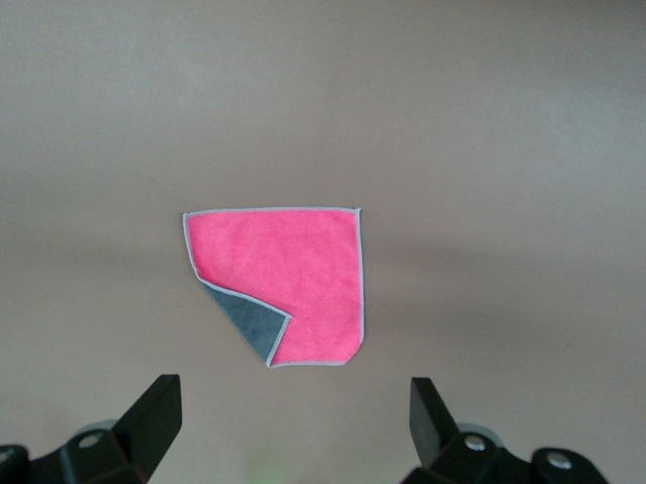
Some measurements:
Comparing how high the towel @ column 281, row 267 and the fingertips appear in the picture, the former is higher.
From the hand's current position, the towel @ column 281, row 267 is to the left.
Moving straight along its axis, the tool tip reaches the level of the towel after 386mm.
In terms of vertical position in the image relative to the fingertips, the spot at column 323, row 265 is further up.
